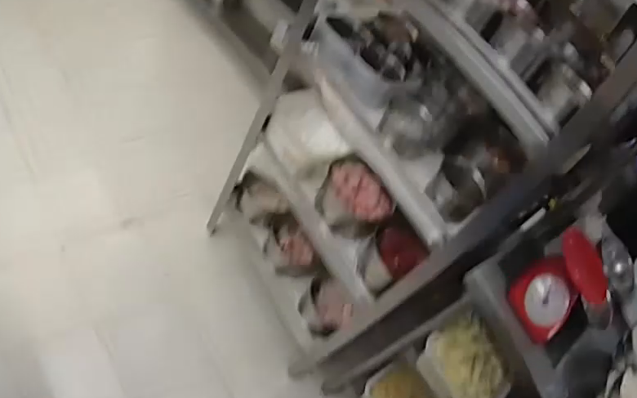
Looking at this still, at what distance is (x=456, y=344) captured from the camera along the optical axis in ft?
3.83

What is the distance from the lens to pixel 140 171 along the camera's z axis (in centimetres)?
177.2

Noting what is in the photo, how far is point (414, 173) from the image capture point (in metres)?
1.06

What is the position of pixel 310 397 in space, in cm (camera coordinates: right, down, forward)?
(0.0, 63.8, 156.7)

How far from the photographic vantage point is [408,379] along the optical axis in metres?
1.50

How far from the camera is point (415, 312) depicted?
2.29 m

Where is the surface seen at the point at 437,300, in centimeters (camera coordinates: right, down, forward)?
(58.0, 44.7, 230.3)

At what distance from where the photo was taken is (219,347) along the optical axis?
151.0 cm

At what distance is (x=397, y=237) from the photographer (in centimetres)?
124.6

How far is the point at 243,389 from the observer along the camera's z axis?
1.47 m

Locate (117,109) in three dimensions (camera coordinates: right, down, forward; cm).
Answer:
(-81.1, -38.7, 194.6)

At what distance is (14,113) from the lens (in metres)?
1.69
